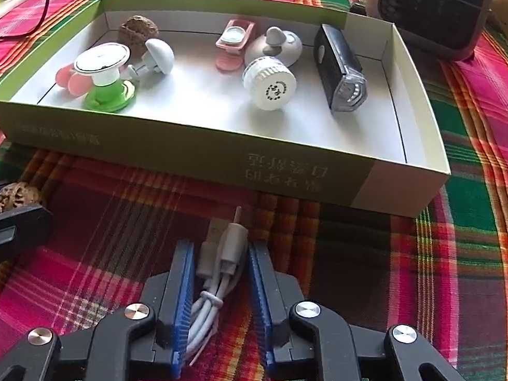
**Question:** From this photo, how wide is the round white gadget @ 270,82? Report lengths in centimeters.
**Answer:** 2.5 cm

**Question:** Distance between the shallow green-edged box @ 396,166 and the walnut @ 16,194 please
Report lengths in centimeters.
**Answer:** 16.3 cm

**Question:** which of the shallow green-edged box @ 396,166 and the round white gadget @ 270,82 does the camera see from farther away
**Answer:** the round white gadget

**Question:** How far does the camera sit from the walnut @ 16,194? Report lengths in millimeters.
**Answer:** 125 mm

